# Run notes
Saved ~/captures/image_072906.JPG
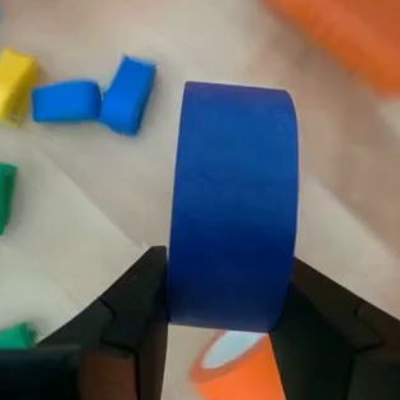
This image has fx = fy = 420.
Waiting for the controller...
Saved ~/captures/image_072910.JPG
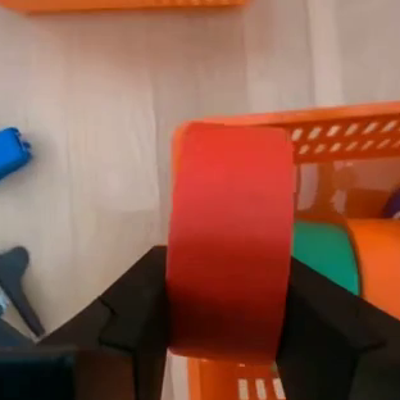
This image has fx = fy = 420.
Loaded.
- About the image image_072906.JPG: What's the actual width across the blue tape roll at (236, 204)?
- 2.4 cm
